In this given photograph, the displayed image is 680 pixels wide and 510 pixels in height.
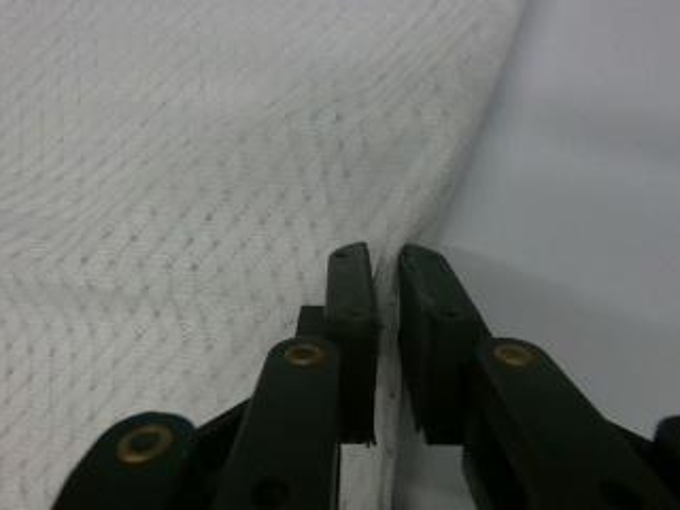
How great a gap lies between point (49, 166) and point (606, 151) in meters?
0.190

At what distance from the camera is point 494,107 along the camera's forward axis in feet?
0.472

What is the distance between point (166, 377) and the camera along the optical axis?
135mm

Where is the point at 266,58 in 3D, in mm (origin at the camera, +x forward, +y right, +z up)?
(165, -26, 70)

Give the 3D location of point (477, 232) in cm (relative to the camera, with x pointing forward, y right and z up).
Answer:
(14.0, 4.2, 0.7)

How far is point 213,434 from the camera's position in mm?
67

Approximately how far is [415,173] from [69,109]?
0.133m

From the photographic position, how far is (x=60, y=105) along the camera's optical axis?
6.83 inches

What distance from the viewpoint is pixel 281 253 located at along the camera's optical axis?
0.465 ft

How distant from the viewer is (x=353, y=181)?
5.65 inches

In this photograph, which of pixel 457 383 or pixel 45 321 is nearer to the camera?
pixel 457 383

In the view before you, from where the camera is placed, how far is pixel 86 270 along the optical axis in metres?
0.146

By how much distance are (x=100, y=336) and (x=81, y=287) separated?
0.055 ft

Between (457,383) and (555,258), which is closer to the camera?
(457,383)

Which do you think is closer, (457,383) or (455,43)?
(457,383)

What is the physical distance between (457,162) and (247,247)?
6.8 cm

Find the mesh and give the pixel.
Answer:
(385, 277)

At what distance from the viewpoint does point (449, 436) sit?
3.09 inches
